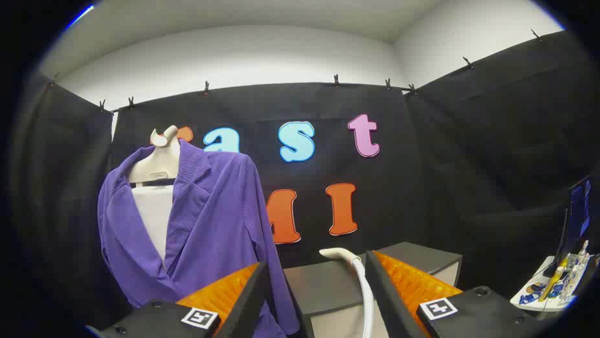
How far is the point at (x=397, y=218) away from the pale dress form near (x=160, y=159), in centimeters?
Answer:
127.4 centimeters
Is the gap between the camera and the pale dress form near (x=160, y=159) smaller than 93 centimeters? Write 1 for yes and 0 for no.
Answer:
1
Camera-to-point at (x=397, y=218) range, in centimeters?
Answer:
119.2 centimeters
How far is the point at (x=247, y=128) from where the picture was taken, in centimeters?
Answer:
113.1 centimeters
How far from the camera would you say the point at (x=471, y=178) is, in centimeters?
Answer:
95.9 centimeters
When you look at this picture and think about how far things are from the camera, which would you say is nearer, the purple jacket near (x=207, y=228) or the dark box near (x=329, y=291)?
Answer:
the purple jacket
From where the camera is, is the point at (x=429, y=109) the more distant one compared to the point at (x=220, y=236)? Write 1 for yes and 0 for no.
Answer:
1
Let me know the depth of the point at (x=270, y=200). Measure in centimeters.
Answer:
105.8 centimeters
